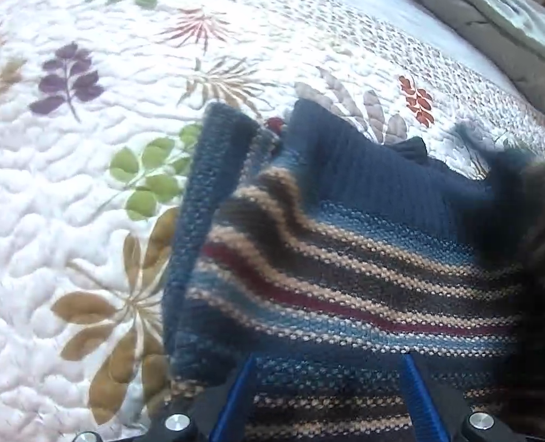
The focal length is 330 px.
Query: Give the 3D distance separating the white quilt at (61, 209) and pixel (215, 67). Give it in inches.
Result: about 7 in
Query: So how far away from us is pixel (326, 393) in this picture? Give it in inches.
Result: about 6 in
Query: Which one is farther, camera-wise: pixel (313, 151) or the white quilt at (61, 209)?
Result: pixel (313, 151)
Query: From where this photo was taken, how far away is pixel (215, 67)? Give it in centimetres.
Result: about 29 cm
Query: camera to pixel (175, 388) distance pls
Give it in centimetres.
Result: about 13 cm
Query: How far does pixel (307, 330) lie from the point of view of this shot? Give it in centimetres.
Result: about 17 cm
